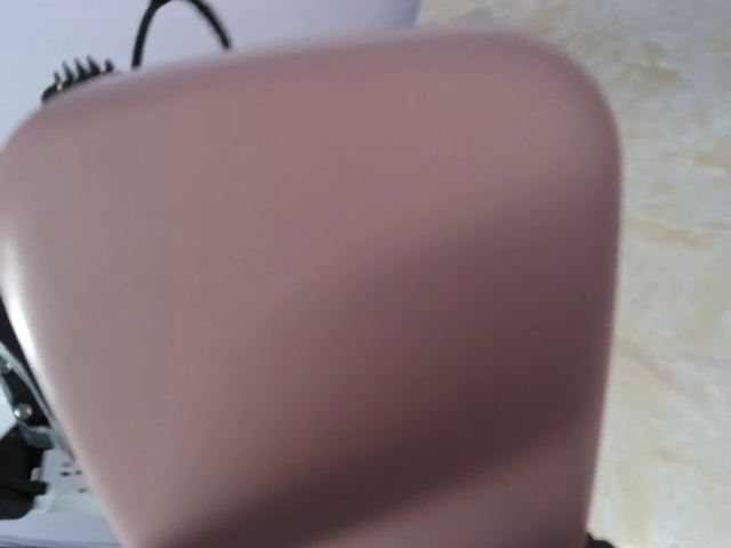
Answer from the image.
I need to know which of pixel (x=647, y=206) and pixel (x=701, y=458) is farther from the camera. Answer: pixel (x=647, y=206)
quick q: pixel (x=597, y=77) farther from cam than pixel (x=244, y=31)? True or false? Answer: False
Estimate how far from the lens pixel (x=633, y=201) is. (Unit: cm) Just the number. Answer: 37.1
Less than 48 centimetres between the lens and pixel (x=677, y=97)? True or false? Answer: True
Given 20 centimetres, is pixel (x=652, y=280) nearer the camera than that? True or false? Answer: False
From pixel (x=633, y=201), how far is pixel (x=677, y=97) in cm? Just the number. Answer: 7.6
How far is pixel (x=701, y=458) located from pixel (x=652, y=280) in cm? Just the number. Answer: 11.4
